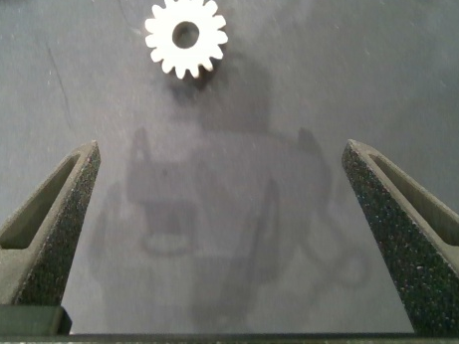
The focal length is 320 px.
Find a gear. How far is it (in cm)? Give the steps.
Pixel: (185, 15)
Edge pixels: (157, 5), (209, 57)
Apparent size = √((209 − 157)² + (57 − 5)²) = 74 px
True size ≈ 3.7 cm
Depth = focal length × true size ÷ apparent size = 320 × 3.7 ÷ 74 = 16.0 cm
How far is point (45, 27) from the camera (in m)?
0.197
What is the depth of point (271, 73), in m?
0.191
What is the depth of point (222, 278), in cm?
22.9
